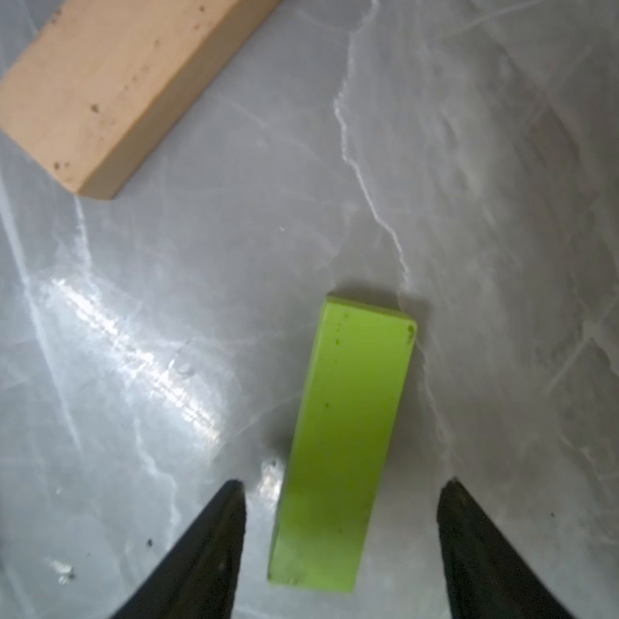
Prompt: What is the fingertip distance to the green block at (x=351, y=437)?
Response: 16 millimetres

